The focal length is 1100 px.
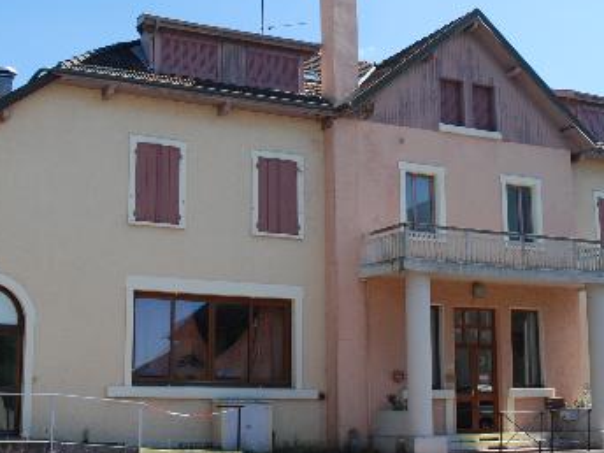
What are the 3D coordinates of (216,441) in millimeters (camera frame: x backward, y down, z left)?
(-20803, 4022, 1600)

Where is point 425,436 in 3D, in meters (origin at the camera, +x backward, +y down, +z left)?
(-21.20, 3.97, -2.35)

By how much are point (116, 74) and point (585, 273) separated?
35.6ft

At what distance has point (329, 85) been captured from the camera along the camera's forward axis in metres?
23.8

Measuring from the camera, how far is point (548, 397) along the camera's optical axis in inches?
981

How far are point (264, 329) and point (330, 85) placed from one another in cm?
553

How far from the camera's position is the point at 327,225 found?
2305cm

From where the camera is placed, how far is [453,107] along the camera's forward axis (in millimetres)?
25016

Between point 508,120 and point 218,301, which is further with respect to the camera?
point 508,120

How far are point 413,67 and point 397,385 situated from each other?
22.7 feet

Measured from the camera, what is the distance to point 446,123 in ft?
81.2

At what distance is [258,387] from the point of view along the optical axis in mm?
21786

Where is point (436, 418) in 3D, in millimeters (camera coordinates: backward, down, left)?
(-23093, 3968, -2774)

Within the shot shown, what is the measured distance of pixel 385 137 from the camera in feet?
77.8

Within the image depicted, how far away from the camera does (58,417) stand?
19.5 m

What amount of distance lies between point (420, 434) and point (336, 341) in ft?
8.47

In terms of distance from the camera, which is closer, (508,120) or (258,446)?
(258,446)

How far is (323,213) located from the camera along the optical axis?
23.1m

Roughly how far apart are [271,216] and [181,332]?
10.0ft

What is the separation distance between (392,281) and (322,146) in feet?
10.5
